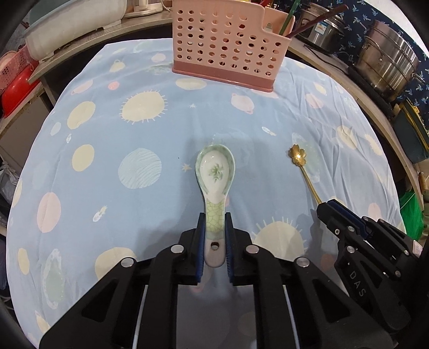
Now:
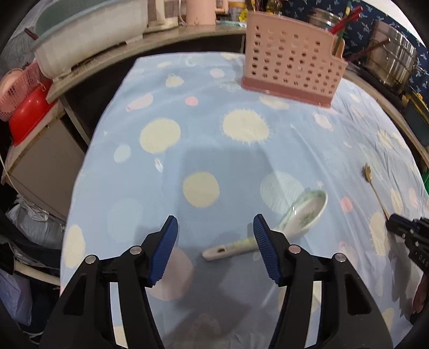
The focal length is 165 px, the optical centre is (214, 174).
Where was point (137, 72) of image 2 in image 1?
[96, 58]
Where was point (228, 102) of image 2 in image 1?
[144, 84]
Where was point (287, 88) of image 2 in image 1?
[213, 69]
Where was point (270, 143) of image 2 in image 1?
[154, 122]
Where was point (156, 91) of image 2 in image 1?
[98, 76]
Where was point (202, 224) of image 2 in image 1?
[73, 183]
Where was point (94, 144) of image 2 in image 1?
[45, 121]
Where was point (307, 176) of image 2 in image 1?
[175, 156]
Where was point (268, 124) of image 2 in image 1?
[165, 104]
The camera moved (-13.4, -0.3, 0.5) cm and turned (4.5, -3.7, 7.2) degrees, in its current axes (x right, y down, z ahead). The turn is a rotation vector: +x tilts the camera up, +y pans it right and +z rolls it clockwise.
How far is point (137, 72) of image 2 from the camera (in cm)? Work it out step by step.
In image 1: (96, 58)
Lens distortion: too large to triangulate
Estimated depth ≈ 28.0 cm
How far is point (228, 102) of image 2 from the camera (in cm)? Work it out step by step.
In image 1: (144, 84)
Lens distortion: too large to triangulate
Estimated depth ≈ 22.8 cm
